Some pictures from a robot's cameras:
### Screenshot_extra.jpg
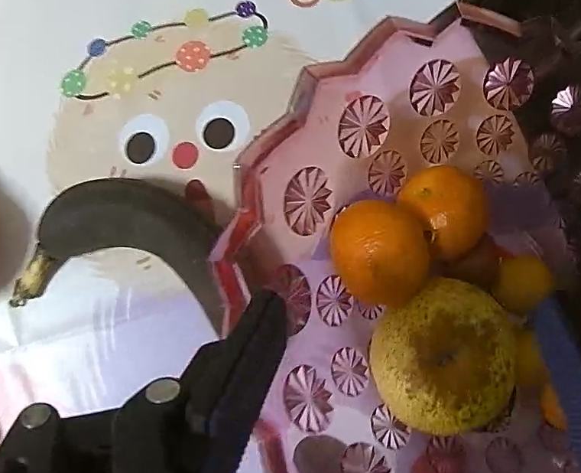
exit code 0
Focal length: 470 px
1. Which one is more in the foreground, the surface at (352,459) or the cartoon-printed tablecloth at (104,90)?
The surface at (352,459).
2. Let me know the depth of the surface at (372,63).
About 7.6 inches.
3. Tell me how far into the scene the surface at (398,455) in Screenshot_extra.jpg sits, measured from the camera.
About 7.9 inches.
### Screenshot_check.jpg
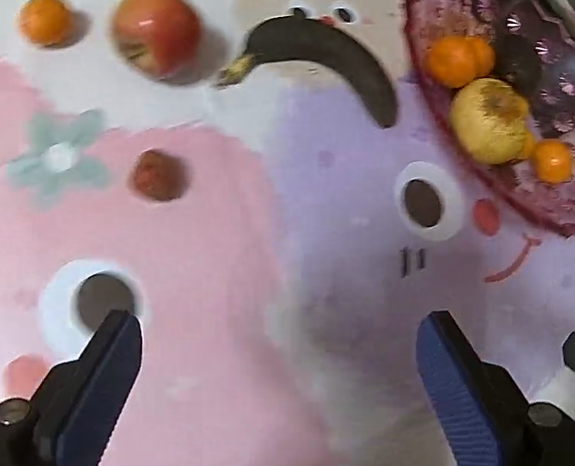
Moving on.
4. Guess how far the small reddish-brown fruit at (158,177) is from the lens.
About 11.1 inches.
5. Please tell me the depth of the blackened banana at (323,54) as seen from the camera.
About 14.1 inches.
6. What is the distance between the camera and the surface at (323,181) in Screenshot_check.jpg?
About 13.5 inches.
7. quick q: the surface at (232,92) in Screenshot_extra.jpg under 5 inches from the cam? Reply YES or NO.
NO.
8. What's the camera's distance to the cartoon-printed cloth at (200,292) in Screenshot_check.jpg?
About 11.6 inches.
